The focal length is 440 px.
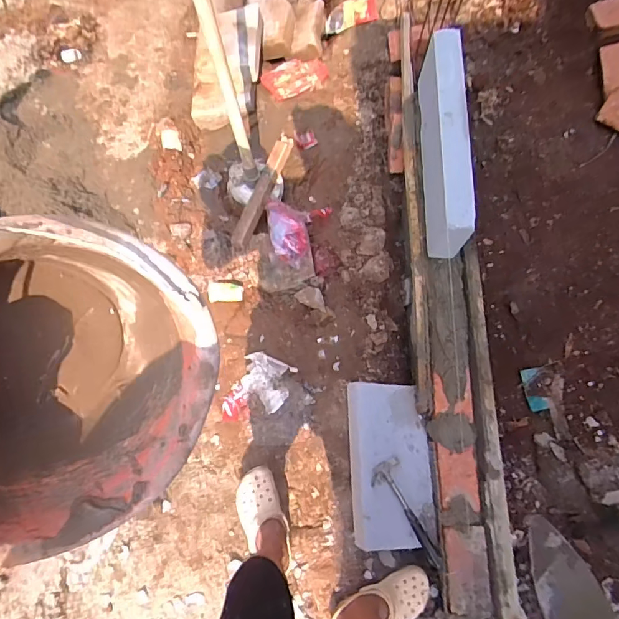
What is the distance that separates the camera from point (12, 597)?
101.2cm

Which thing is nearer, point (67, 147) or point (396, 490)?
point (396, 490)

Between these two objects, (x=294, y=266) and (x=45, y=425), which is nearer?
(x=45, y=425)

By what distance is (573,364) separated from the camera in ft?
3.742

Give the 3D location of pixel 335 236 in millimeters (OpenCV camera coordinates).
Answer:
(80, -219, 1342)

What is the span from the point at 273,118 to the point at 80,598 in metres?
1.469

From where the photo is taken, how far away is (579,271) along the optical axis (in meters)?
1.171

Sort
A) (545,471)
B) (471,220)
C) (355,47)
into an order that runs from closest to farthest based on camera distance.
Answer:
1. (471,220)
2. (545,471)
3. (355,47)

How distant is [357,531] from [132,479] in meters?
0.883

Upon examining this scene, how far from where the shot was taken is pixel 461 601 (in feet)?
3.328

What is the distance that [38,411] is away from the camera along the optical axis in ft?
1.795

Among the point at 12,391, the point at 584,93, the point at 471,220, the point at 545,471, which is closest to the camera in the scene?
the point at 12,391

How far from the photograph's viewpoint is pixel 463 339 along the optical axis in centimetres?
117.5

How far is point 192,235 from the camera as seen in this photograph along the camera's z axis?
1350 millimetres

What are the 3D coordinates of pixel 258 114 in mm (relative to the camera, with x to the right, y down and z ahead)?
(-170, -651, 1484)

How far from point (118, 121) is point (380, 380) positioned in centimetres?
117.3

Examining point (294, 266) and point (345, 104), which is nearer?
point (294, 266)

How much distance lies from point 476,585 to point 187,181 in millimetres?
1349

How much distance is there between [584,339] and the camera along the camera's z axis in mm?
1149

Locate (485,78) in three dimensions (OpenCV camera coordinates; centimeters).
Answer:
(54.8, -72.1, 138.2)

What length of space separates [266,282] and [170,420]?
0.896m

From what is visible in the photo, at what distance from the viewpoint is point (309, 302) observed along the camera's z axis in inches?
50.76

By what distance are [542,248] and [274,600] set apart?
3.521 feet
